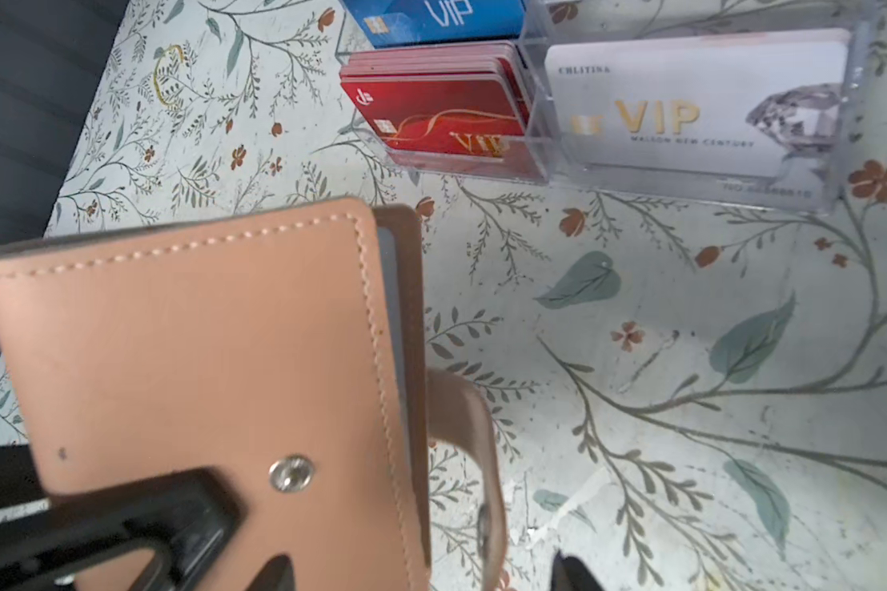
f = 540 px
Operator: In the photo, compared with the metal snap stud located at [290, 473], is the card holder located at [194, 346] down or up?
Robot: up
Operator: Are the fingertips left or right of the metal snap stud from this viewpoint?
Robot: right
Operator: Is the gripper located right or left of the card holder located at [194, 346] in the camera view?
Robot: right
